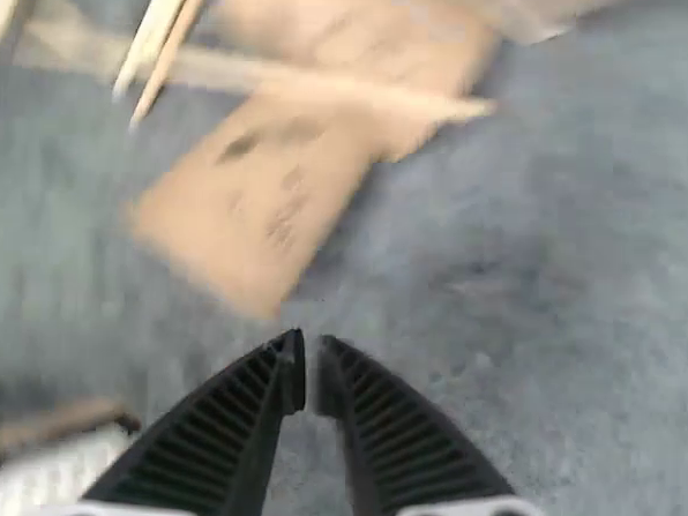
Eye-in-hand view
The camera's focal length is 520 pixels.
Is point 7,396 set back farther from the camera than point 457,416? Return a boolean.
False
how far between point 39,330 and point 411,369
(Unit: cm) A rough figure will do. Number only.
18
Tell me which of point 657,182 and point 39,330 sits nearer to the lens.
point 39,330
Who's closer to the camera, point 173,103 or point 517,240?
point 173,103
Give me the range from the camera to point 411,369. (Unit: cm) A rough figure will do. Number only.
27
